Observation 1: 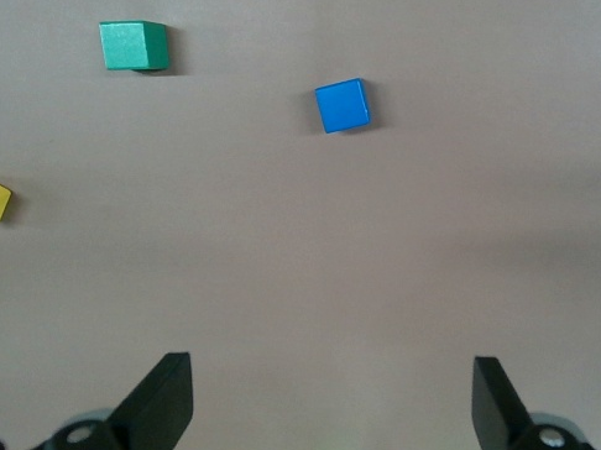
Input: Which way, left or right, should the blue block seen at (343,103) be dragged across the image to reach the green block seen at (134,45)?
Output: left
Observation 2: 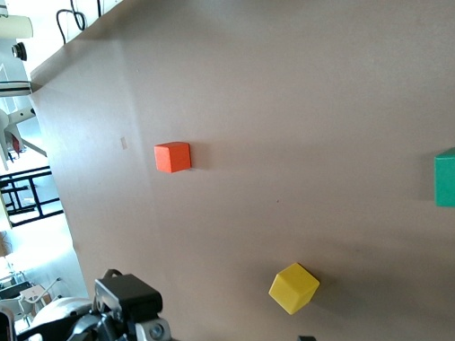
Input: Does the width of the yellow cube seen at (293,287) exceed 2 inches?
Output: yes
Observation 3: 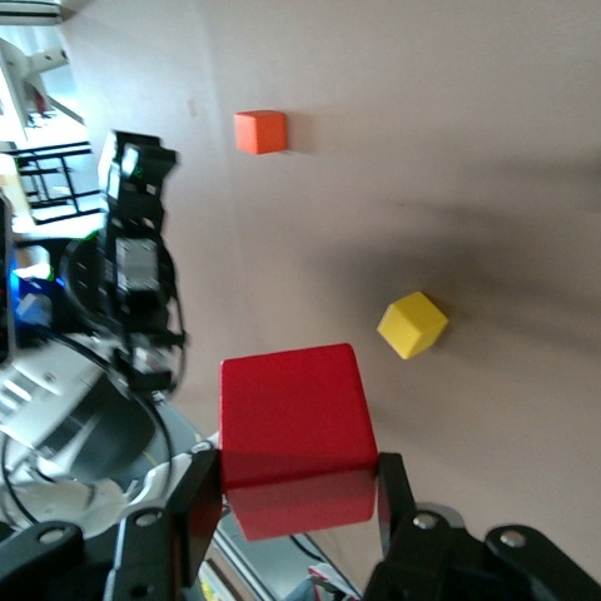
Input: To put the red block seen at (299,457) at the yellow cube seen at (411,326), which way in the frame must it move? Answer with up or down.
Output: up
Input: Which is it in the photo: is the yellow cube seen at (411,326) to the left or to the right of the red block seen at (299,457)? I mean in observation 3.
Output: right
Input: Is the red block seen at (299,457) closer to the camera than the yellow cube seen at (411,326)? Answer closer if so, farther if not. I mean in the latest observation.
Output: closer
